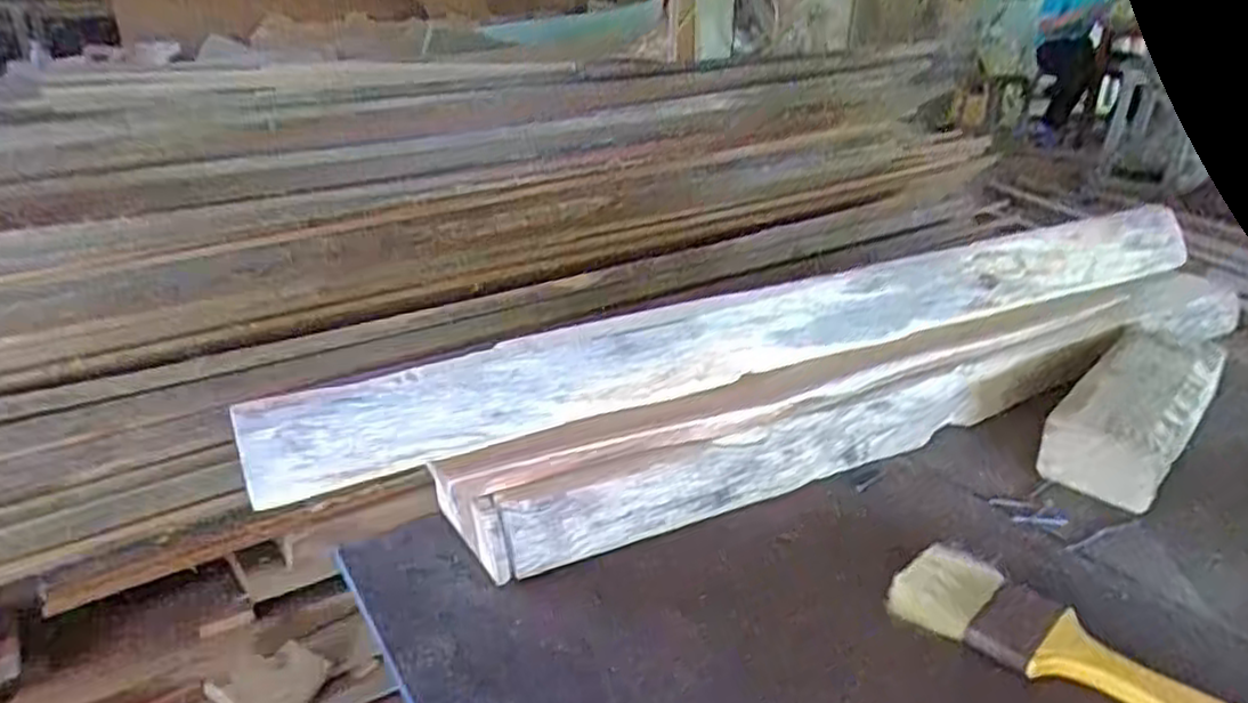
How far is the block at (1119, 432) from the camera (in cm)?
51.2
